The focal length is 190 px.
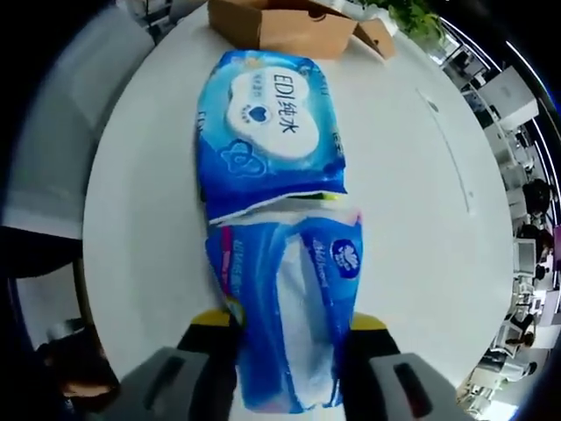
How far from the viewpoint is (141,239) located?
121 millimetres

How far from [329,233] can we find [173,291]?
0.414 ft

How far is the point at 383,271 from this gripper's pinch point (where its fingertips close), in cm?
8.7

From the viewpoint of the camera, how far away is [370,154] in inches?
7.04

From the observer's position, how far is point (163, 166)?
0.134 meters

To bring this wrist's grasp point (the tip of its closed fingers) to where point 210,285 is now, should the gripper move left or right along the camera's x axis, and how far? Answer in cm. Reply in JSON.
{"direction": "left", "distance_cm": 7.1}

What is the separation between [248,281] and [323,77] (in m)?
0.193

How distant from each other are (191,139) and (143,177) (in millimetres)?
59

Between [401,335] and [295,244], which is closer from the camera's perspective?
[295,244]

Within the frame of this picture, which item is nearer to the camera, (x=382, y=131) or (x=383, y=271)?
(x=383, y=271)

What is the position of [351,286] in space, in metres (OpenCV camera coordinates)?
(0.030, 0.029, 0.083)

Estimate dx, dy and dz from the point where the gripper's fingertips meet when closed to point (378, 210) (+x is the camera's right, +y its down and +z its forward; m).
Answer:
(0.078, -0.071, 0.040)

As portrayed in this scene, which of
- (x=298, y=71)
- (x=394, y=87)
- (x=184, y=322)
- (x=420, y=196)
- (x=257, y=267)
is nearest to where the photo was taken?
(x=257, y=267)

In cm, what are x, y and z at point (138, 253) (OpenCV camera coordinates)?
(-12.9, 2.3, 11.8)

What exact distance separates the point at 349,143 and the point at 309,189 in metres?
0.101

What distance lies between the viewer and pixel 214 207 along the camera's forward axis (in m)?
0.110

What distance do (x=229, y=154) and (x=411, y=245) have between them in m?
0.197

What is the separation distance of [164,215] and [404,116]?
34.1cm

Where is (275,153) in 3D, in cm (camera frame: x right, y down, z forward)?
(-0.9, -4.9, 11.8)

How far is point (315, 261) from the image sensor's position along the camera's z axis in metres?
0.083

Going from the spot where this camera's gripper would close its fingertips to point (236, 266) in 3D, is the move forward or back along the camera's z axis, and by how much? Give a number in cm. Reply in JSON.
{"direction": "back", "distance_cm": 4.6}

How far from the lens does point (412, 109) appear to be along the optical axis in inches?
8.81

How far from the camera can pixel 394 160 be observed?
0.610 ft

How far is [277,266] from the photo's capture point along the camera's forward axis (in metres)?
0.080

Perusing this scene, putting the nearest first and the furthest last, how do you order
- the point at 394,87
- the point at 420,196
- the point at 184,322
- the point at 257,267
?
1. the point at 257,267
2. the point at 184,322
3. the point at 420,196
4. the point at 394,87

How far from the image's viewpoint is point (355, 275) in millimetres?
85

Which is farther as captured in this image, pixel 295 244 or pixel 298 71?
pixel 298 71
